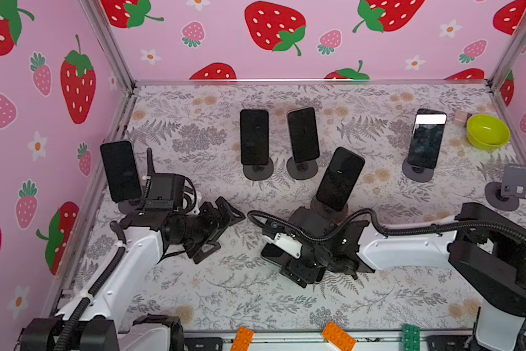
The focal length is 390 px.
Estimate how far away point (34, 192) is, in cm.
82.2
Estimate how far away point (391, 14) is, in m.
1.08
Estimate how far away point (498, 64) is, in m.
1.22
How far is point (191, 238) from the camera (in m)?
0.73
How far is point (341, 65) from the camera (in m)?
1.22
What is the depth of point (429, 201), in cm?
97.4
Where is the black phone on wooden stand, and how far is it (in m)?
(335, 185), 1.022 m
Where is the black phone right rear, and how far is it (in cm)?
(428, 128), 96.2 cm
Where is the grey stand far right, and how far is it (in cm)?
(514, 185), 92.6 cm
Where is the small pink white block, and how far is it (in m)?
(460, 117), 1.120 m
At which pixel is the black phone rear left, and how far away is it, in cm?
(255, 131), 95.2 cm
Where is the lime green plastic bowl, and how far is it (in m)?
(486, 131), 1.104 m
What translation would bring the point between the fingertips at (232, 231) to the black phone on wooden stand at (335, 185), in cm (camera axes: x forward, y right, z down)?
17.0, 24.8, -7.1
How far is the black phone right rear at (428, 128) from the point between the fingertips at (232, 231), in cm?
53.5
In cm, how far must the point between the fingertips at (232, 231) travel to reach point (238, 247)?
7.1
